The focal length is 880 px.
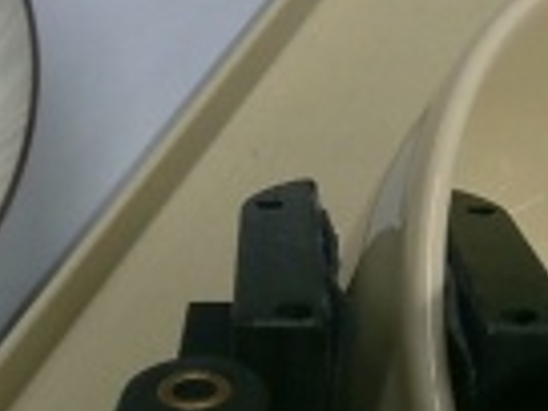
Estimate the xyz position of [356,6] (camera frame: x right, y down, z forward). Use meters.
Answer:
(0.025, -0.059, 0.268)

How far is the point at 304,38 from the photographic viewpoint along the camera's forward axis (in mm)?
260

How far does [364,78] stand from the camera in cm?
25.8

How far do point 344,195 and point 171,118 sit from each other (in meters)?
0.051

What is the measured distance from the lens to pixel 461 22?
273 mm

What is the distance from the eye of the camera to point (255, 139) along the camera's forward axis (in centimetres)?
24.3

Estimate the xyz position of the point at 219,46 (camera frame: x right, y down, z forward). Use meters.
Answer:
(-0.015, -0.045, 0.257)

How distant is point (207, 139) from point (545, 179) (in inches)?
4.62

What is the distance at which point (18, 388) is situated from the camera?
20.1 centimetres

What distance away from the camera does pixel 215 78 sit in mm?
235

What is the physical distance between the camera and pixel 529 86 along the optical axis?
11.8 centimetres

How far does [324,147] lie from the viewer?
9.69 inches

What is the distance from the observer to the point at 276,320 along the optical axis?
0.078m

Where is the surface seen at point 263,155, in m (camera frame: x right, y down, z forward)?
(-0.002, -0.013, 0.242)
